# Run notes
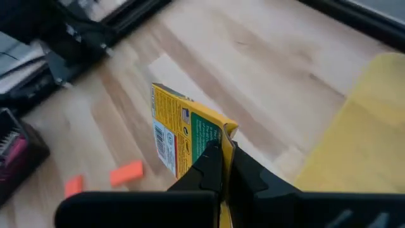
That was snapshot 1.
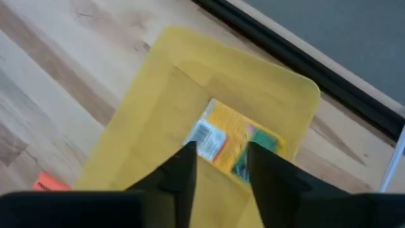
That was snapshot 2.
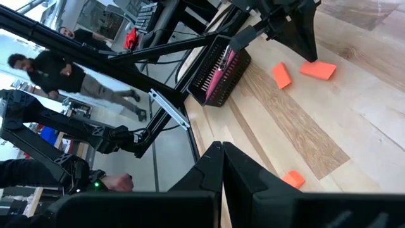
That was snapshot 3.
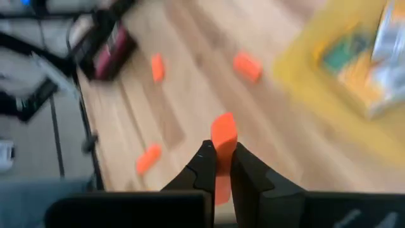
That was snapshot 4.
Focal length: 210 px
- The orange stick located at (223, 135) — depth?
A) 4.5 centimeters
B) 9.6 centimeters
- B
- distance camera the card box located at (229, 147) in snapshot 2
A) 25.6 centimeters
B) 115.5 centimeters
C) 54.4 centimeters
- A
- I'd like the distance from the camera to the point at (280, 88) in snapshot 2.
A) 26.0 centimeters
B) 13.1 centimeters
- A
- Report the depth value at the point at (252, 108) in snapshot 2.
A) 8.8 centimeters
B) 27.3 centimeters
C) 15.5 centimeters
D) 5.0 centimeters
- B
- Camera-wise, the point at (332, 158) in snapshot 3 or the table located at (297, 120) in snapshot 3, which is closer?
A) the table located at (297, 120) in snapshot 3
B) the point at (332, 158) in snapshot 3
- B
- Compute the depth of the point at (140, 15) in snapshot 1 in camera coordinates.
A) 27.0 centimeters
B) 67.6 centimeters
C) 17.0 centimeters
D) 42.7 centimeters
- D
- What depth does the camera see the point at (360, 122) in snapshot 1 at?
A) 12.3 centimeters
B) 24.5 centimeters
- B
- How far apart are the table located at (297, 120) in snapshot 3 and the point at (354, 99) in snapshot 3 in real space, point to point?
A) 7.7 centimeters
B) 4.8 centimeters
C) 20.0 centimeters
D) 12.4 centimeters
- A
